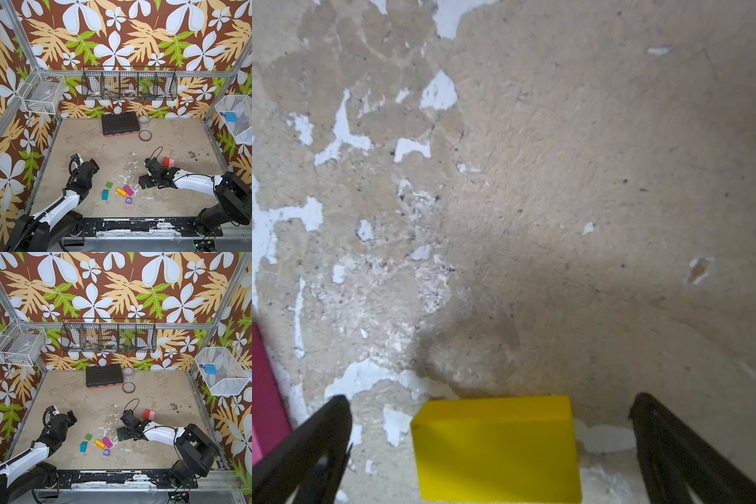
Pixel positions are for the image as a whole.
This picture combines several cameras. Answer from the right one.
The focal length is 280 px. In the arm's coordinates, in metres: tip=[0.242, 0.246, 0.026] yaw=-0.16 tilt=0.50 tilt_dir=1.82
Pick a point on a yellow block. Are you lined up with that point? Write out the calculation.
Yellow block: pixel (497, 449)
Spot straight below the gripper: (494, 392)
Error right in the picture ≈ 0.003 m
Error up in the picture ≈ -0.014 m
Picture right, in the arm's axes = (cos(yaw), sin(yaw)) = (cos(-0.16), sin(-0.16)) = (0.987, -0.159)
Picture up, in the arm's axes = (-sin(yaw), cos(yaw)) = (0.159, 0.987)
Move = error right × picture right + error up × picture up = 0.003 × (0.987, -0.159) + (-0.014) × (0.159, 0.987) = (0.001, -0.014) m
Target = tip + move = (0.242, 0.246) + (0.001, -0.014) = (0.243, 0.232) m
Length of the move = √(0.001² + (-0.014)²) = 0.014 m
Lined up (within 0.02 m)? 0.014 < 0.02, so yes
